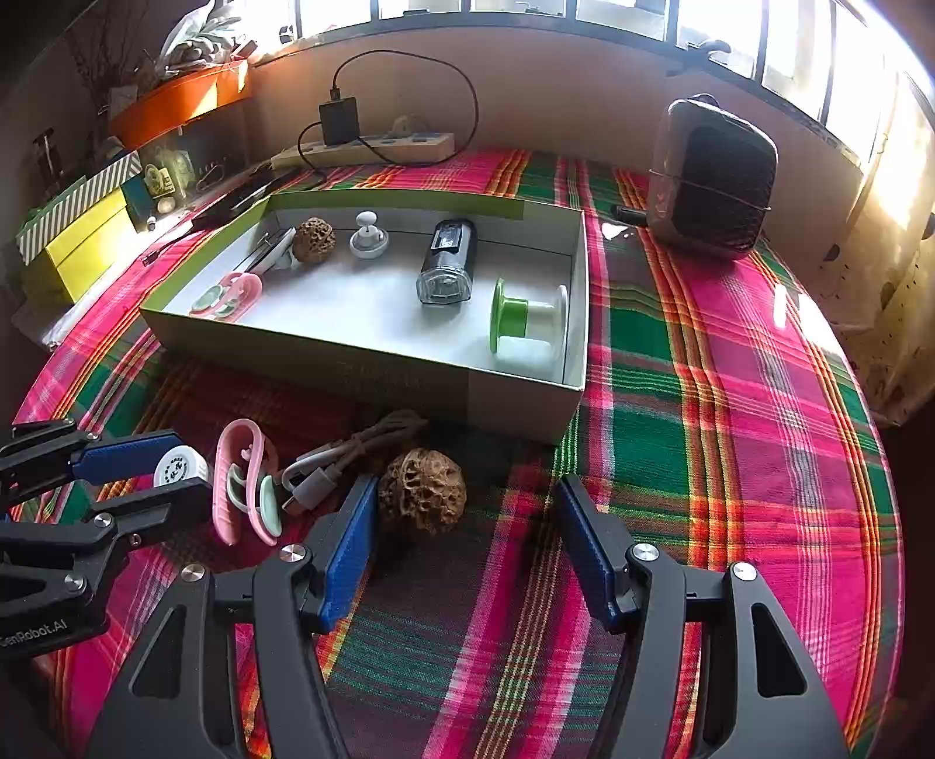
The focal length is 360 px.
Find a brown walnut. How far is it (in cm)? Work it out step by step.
Position in the image: (422, 491)
Opposite edges: (378, 491), (466, 491)
Size in pixels = 466 - 378 = 88 px
True size ≈ 2.7 cm
Distance from the camera = focal length * true size / size in pixels = 360 * 2.7 / 88 = 11.0 cm
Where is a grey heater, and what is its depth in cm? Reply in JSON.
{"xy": [710, 181], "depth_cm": 19.1}
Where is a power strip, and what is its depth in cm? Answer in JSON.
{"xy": [363, 149], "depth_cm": 35.9}
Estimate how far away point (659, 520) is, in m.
0.116
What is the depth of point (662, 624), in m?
0.051
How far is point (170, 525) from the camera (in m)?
0.086
